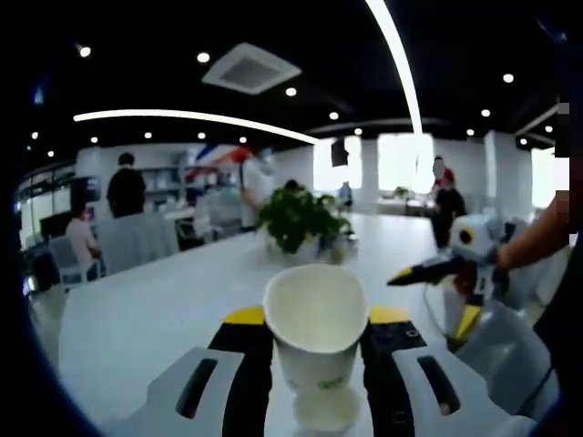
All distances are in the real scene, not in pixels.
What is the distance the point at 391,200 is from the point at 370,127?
262.9 cm

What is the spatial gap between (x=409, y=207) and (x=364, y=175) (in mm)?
2819

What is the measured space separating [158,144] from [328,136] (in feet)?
16.171

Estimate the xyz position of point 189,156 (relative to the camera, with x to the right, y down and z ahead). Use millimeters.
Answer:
(-3265, -1841, 4288)

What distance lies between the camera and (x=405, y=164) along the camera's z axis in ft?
15.312

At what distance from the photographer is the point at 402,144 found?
4.609m

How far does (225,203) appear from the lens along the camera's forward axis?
2593 millimetres

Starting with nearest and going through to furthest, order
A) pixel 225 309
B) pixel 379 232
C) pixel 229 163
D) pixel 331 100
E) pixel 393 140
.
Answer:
pixel 225 309 → pixel 379 232 → pixel 331 100 → pixel 393 140 → pixel 229 163

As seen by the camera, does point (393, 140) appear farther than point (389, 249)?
Yes

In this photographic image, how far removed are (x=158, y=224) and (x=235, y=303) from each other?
2391 mm

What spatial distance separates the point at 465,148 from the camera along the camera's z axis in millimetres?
3556

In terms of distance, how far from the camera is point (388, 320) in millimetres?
78

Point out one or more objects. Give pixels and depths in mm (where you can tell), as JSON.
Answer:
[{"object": "paper cup", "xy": [316, 323]}, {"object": "white tabletop", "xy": [146, 309]}, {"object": "potted plant", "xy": [293, 218], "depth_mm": 688}]

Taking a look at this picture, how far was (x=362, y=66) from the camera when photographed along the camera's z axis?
2093mm

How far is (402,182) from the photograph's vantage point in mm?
4801

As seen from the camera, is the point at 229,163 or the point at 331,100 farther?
the point at 229,163

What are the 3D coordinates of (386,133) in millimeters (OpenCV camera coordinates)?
(2177, -2589, 4811)

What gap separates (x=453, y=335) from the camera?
29.7 centimetres
